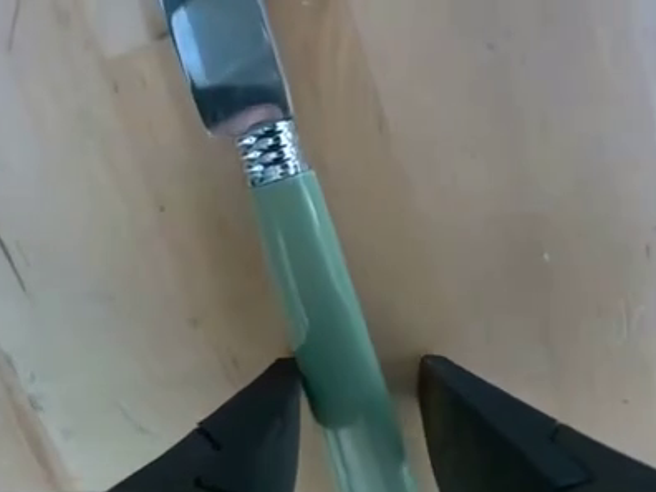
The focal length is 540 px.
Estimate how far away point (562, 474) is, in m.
0.061
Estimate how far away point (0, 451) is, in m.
0.115
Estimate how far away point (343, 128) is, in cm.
9.2
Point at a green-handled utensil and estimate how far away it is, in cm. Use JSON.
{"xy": [219, 27], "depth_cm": 8.5}
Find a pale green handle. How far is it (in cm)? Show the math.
Pixel: (348, 396)
Endpoints: (310, 403), (382, 381)
Size in the image = √((382 − 310)² + (403 − 381)²) = 75 px
Real size ≈ 1.4 cm
Distance = focal length × real size ÷ size in the image = 540 × 1.4 ÷ 75 = 10.1 cm
